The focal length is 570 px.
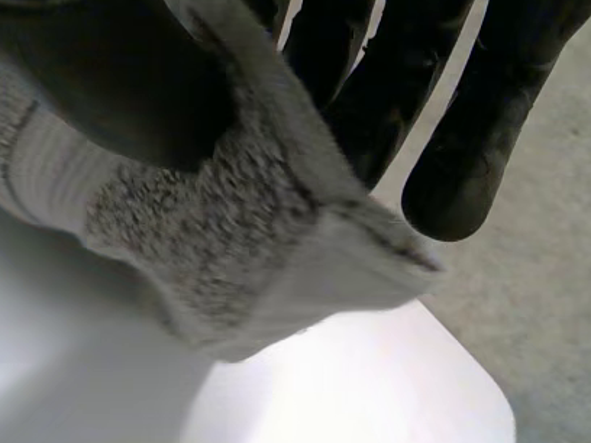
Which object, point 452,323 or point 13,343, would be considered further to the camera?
point 452,323

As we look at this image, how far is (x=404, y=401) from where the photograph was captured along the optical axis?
1.575 ft

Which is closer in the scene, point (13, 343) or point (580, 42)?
point (13, 343)

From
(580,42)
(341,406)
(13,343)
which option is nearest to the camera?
(13,343)

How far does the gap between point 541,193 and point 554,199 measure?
14 mm

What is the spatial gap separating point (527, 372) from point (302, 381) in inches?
14.92

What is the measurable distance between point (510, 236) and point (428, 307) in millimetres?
125

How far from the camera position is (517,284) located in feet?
2.120

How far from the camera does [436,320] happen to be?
0.664 metres

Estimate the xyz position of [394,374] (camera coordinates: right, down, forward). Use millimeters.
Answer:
(87, 135, 503)

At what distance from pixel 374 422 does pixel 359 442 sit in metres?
0.033

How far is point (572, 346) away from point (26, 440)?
588 mm

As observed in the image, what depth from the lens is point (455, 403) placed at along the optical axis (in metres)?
0.548

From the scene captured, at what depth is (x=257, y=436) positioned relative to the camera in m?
0.332

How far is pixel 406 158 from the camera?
0.656 metres

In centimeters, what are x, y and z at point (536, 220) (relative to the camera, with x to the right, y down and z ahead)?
(25.8, 0.0, 62.5)

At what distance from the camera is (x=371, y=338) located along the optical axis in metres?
0.521

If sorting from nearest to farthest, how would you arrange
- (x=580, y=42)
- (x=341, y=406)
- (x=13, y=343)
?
(x=13, y=343) → (x=341, y=406) → (x=580, y=42)

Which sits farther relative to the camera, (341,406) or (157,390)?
(341,406)

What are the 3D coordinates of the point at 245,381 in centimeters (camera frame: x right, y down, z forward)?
(-3.2, 10.1, 35.7)

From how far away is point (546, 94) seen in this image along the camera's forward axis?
23.40 inches

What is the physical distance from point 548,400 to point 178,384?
51.3cm

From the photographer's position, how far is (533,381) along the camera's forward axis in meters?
0.664
